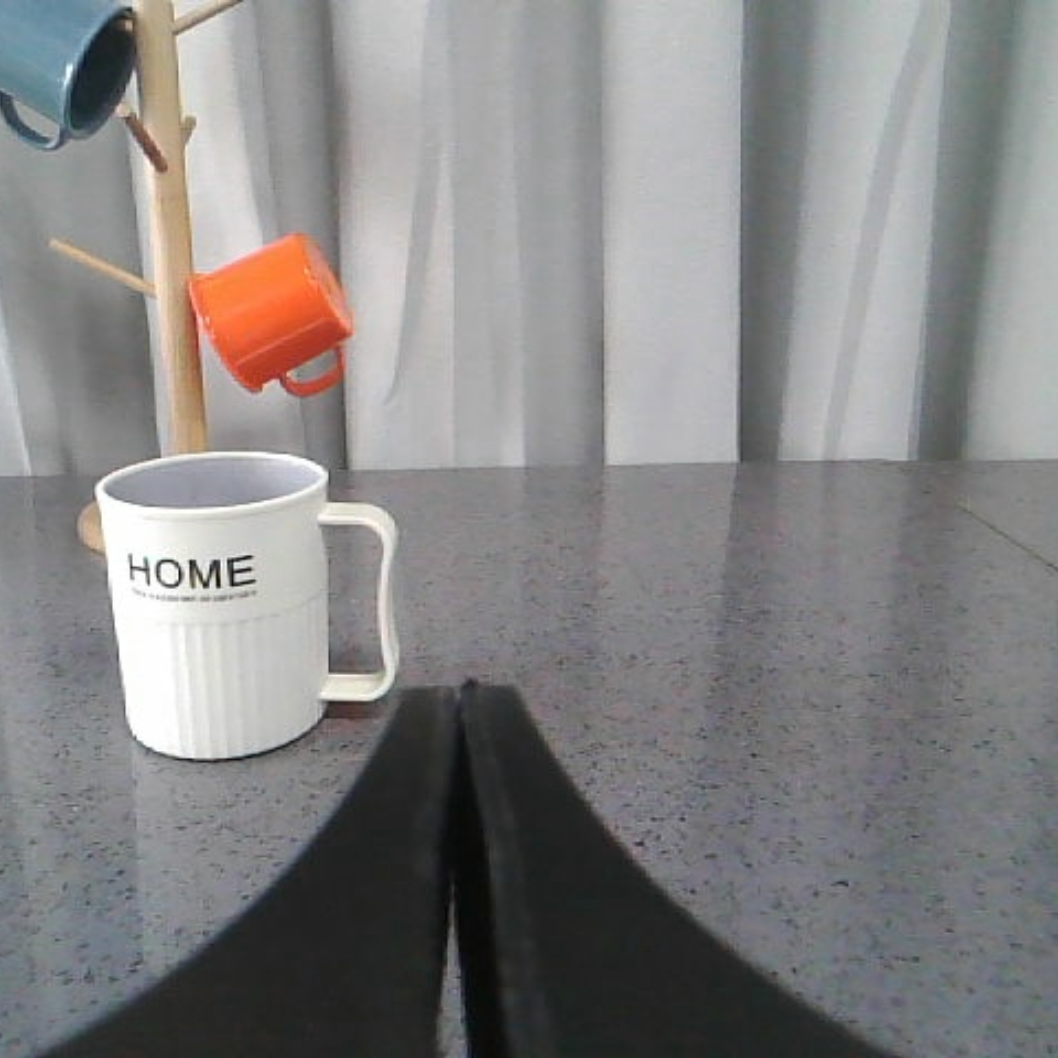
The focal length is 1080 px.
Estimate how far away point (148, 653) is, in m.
0.38
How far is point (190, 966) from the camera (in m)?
0.07
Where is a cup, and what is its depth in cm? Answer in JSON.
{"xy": [223, 607], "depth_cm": 37.4}
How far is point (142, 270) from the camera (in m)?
0.76
